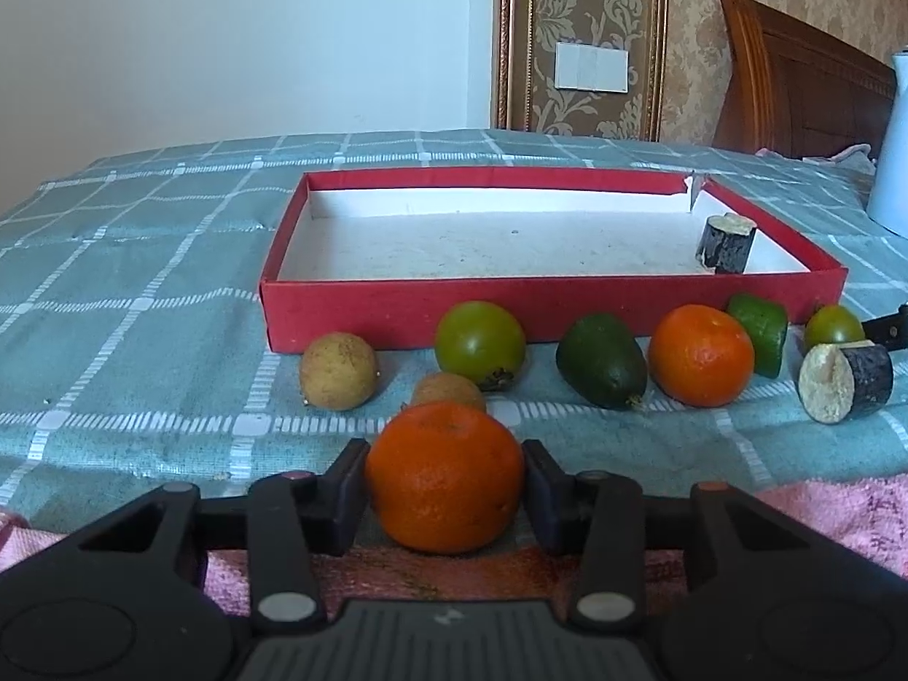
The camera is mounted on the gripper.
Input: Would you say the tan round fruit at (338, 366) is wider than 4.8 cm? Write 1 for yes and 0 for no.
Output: 0
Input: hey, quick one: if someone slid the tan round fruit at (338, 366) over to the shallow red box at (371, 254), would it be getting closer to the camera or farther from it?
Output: farther
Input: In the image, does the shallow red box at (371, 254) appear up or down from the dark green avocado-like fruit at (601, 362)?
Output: up
